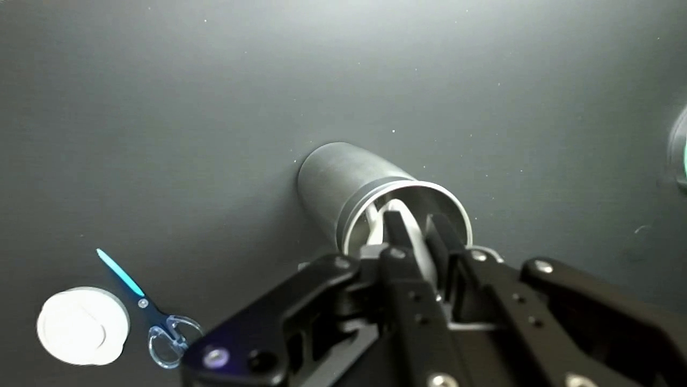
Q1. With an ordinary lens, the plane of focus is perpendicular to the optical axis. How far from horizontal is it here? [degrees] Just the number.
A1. 17

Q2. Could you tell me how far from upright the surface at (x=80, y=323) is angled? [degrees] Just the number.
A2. 88

